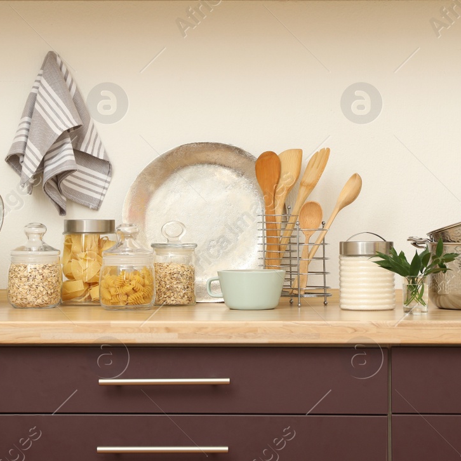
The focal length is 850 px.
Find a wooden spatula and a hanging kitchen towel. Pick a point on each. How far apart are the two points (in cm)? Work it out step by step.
Wooden spatula: at (268, 204), depth ≈ 164.7 cm
Hanging kitchen towel: at (60, 142), depth ≈ 170.1 cm
Difference in the image plane ≈ 43.6 cm
Depth difference = 170.1 − 164.7 = 5.4 cm
Total distance = √(difference in the image plane² + depth difference²) = √(43.6² + 5.4²) = 43.9 cm
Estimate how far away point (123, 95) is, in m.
1.766
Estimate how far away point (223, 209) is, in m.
1.706
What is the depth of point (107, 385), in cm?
130.3
